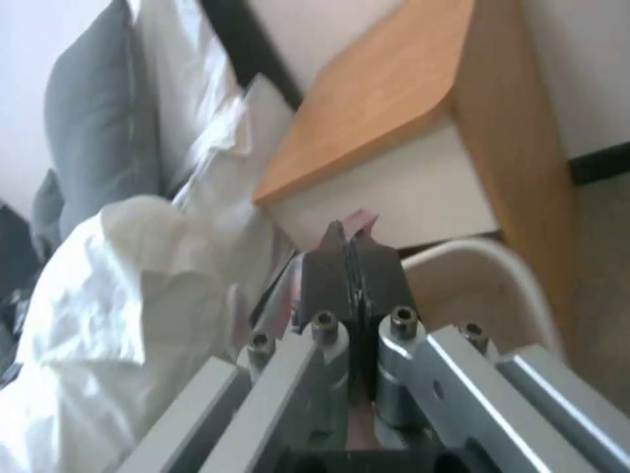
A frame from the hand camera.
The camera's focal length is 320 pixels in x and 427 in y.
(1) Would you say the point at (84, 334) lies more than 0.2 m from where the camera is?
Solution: yes
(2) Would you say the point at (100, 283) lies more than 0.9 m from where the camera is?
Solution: no
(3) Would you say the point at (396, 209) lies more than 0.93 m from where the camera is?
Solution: no
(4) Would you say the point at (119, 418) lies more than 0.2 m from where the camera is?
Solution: yes
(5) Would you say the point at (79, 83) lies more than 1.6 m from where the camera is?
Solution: no
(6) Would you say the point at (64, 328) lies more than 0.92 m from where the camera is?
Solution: no
